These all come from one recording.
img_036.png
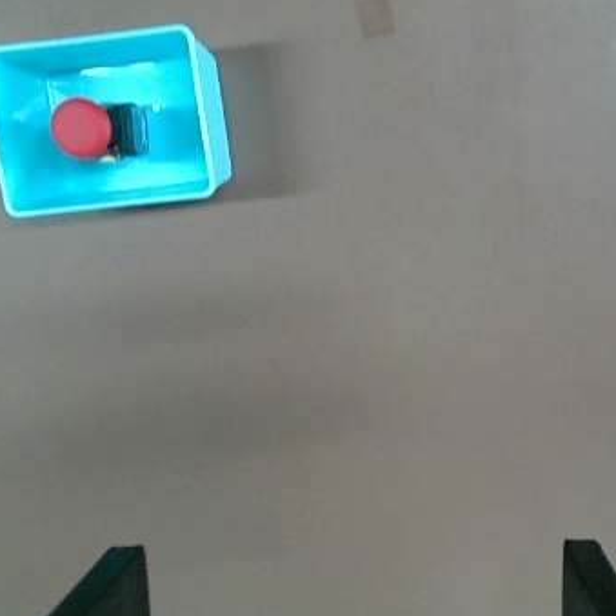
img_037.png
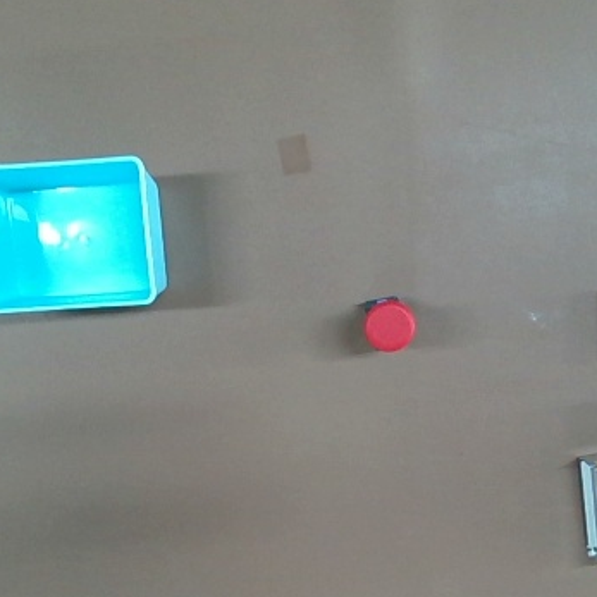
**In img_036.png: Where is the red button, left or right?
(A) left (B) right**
(A)

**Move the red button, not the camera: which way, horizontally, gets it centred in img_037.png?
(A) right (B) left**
(B)

